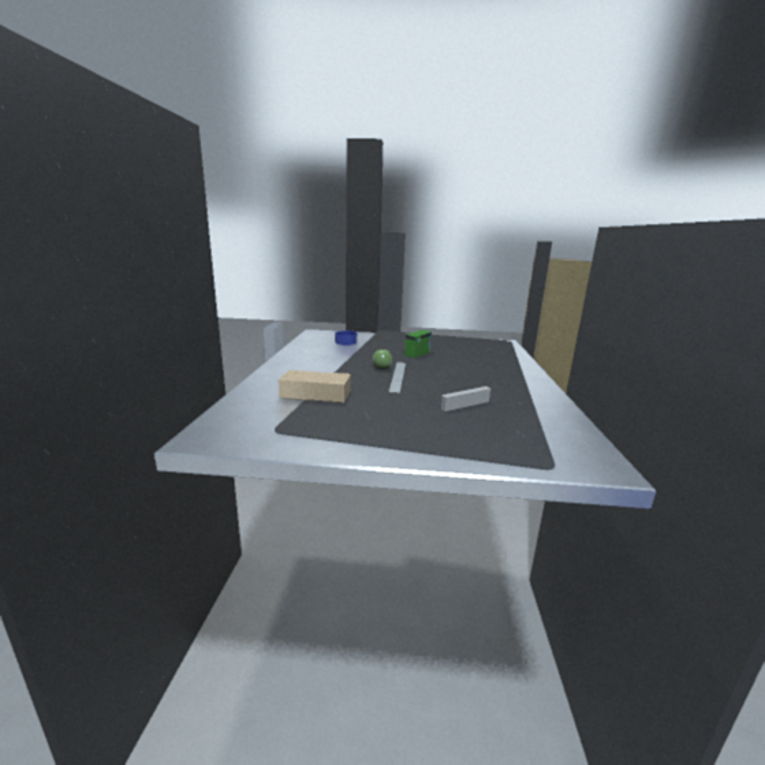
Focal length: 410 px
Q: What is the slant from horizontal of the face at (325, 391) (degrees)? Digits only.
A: 90
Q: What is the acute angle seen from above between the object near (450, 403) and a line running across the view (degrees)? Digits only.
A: 30
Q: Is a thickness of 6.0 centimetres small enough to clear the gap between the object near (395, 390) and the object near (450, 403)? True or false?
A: True
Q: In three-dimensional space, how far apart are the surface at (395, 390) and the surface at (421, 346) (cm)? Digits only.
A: 25.0
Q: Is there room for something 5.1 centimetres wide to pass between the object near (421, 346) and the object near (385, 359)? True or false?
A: True
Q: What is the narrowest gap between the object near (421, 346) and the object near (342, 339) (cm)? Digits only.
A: 15.4
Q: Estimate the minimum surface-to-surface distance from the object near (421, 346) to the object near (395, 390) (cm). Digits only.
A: 6.0
